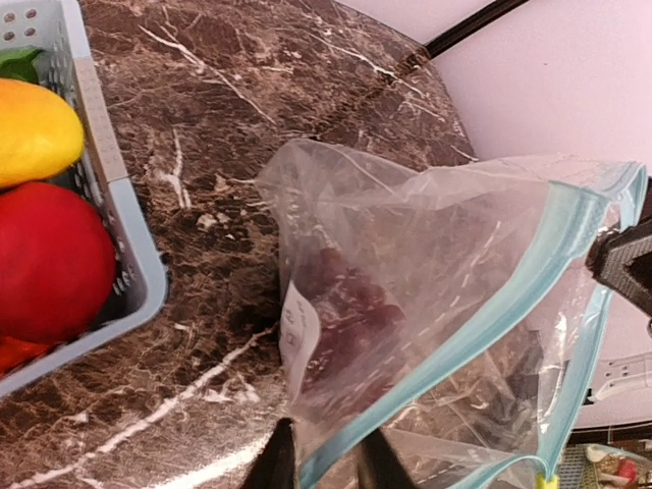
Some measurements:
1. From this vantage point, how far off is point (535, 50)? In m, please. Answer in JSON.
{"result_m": 0.584}
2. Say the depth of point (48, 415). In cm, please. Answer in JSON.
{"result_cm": 15.0}
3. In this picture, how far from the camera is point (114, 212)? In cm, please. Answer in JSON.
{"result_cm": 14.2}
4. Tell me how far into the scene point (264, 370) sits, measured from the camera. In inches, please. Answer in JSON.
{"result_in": 10.0}
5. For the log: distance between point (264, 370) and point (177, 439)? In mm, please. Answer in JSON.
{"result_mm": 86}
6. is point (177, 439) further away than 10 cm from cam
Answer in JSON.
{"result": true}
